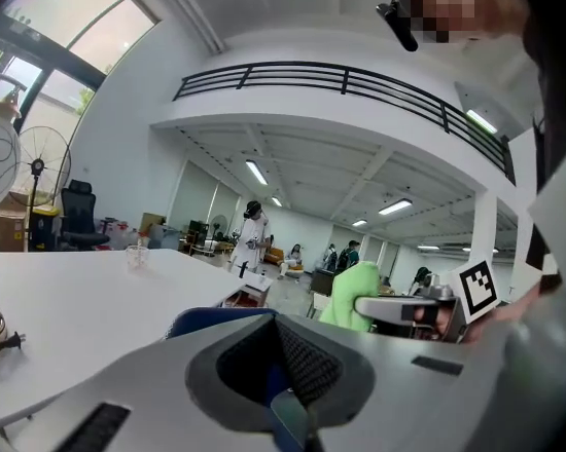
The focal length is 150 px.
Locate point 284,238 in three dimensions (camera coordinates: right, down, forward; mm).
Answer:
(56, 435, 5248)

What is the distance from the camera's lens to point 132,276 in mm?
390

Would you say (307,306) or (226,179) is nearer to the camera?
(307,306)

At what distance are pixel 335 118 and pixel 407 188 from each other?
87.67 inches

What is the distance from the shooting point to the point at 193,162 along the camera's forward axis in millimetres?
3428

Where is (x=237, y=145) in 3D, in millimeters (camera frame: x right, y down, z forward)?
(-928, -1710, 3001)

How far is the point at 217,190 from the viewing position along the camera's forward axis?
4657 millimetres

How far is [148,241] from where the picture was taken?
2.292m

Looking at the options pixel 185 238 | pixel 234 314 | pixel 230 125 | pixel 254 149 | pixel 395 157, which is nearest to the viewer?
pixel 234 314

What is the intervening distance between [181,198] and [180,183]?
0.387m

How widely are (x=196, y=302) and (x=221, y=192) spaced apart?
16.334ft

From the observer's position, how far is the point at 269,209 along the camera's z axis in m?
5.436

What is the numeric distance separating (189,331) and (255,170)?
11.002 feet

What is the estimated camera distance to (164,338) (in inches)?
8.24

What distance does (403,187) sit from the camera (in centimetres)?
265.9

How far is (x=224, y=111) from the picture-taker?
68.17 inches

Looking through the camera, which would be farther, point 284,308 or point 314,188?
point 314,188

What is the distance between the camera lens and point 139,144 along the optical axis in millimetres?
1988

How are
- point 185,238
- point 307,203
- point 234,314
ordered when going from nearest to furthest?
point 234,314 < point 185,238 < point 307,203

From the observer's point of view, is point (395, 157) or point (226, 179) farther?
point (226, 179)

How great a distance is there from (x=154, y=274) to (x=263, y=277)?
1.120 meters

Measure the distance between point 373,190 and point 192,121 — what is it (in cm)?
372.5

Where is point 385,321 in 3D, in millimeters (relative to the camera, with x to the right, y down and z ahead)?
(134, 118, 160)
